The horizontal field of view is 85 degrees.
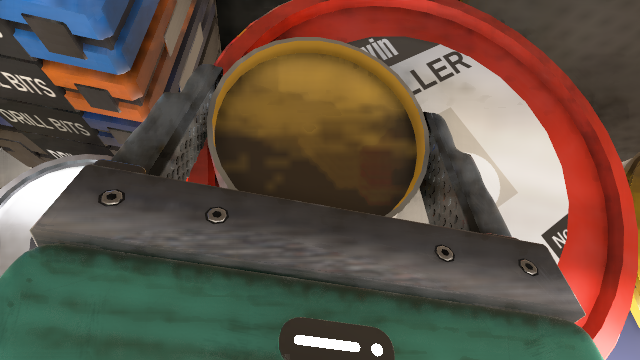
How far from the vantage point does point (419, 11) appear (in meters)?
0.27

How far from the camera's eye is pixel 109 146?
34.5 cm

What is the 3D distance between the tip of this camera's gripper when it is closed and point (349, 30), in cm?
11.9

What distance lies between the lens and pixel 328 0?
248 millimetres

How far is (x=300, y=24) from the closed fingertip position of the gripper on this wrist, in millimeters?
115

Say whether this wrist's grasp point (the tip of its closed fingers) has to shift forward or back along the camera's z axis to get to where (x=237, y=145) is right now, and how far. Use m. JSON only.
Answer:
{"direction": "back", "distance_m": 0.024}

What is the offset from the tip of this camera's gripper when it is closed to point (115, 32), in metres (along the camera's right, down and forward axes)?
(-0.125, -0.057, 0.051)

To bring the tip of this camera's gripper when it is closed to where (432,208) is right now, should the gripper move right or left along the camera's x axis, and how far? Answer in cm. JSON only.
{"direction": "right", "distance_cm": 4.2}

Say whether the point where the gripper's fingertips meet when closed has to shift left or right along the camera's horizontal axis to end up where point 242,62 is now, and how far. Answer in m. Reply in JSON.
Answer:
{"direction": "left", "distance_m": 0.033}

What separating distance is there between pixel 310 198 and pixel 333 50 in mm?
72

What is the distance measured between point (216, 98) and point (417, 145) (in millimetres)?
86

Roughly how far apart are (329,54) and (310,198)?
0.234 feet

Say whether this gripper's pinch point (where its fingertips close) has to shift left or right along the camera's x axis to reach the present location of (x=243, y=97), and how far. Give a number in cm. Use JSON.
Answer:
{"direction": "left", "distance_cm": 3.3}

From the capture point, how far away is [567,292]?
7.7 centimetres

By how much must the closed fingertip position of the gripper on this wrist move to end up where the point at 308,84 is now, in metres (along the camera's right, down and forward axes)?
(-0.006, -0.009, -0.007)

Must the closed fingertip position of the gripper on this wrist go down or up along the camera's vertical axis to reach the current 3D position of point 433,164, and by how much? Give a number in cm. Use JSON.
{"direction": "down", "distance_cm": 2.7}

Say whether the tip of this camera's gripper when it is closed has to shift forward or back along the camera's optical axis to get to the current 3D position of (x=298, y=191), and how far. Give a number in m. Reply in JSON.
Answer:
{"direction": "back", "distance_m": 0.026}

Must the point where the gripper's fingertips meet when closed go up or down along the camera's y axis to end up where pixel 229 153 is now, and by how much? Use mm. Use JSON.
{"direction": "down", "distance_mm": 23}

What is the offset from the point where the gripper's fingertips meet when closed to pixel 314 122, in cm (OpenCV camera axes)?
(-0.3, 0.9, -1.4)

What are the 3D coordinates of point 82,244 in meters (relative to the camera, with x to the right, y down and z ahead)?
(-0.043, 0.012, 0.063)
